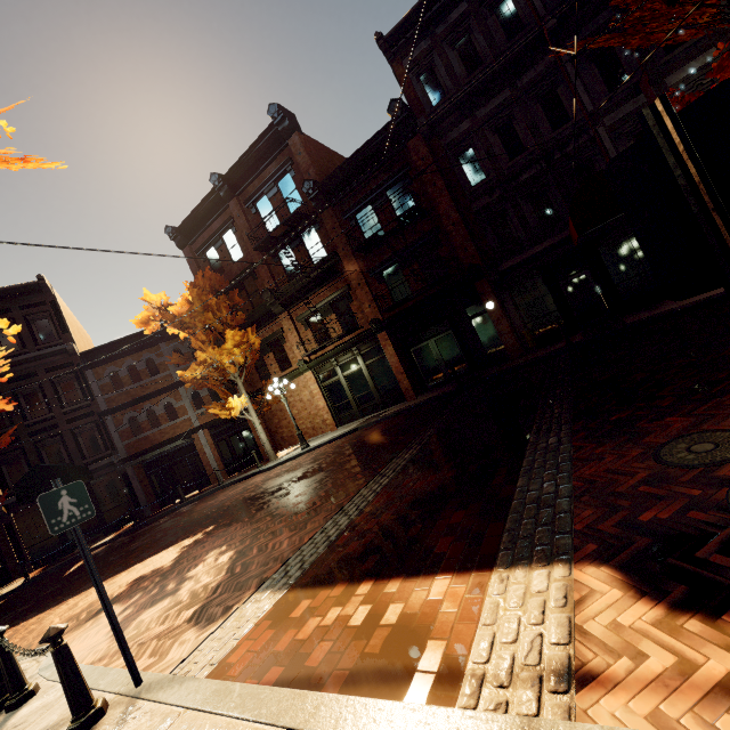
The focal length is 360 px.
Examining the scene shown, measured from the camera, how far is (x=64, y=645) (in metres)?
3.19

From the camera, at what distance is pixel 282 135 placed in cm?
1770

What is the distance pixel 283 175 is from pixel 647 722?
21.2m

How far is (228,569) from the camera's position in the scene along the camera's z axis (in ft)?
19.1

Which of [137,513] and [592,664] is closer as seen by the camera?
[592,664]

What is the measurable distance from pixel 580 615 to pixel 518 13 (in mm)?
18440

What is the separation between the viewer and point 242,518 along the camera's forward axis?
362 inches

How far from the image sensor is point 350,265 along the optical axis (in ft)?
57.2

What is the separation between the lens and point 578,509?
3287 millimetres

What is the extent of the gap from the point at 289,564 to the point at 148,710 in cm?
215

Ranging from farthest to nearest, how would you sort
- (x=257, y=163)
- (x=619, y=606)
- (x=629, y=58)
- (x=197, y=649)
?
(x=257, y=163) → (x=629, y=58) → (x=197, y=649) → (x=619, y=606)

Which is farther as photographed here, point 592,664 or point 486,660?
point 486,660

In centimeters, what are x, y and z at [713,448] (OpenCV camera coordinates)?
(311, 75, 326)

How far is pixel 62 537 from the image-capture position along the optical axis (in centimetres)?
1834

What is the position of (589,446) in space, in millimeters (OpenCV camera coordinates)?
(2723, 991, 4434)

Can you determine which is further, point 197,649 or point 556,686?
point 197,649

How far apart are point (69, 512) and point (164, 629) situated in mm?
2388

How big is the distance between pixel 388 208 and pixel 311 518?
12.5m

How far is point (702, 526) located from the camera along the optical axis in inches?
97.6

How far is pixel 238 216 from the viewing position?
2023 centimetres

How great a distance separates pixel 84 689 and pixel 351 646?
2.43 metres

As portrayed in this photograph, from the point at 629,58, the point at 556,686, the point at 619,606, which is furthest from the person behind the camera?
the point at 629,58

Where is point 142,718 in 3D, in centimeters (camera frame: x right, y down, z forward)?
(-177, 281, 290)
